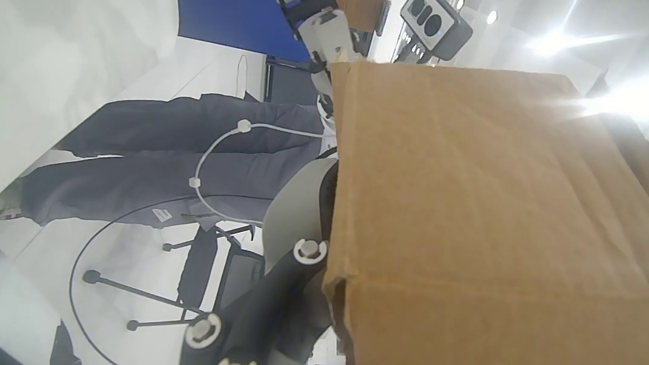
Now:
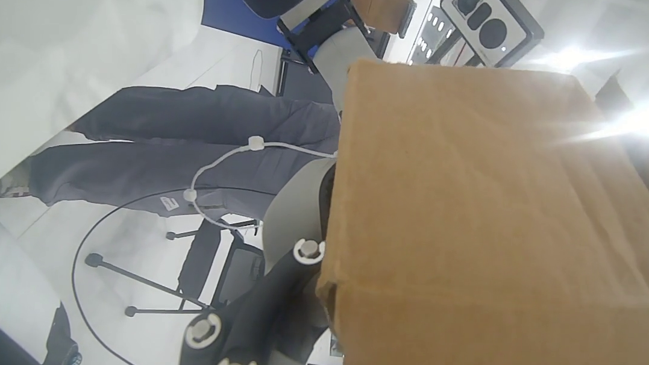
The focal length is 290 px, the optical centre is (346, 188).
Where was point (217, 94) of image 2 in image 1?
[202, 103]
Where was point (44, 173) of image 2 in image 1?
[35, 193]
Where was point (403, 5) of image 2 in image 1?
[378, 3]
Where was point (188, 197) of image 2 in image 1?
[181, 208]
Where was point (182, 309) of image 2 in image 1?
[183, 319]
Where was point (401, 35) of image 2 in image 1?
[379, 34]
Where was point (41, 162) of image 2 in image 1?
[32, 183]
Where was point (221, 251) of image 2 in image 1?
[219, 259]
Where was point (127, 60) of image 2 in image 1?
[106, 78]
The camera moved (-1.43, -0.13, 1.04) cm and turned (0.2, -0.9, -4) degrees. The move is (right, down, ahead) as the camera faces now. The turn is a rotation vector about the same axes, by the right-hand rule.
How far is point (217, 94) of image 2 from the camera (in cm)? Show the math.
Same point in image 1: (202, 103)
Lens distortion: small
Corrected for the turn = (202, 103) rotated by (-0.2, 0.9, 4) degrees = (214, 95)
Disparity in x = 214 - 217 = -3 px, too small to triangulate
Depth ~ 92.2 cm
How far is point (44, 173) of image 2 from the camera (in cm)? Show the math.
Same point in image 1: (35, 193)
Lens distortion: too large to triangulate
Depth ~ 75.7 cm
